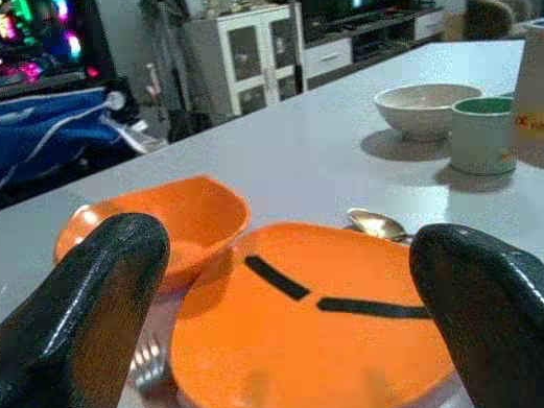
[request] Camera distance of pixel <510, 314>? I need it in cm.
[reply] 6.9 cm
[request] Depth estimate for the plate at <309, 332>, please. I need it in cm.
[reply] 32.0 cm
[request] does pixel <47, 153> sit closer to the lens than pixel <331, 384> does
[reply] No
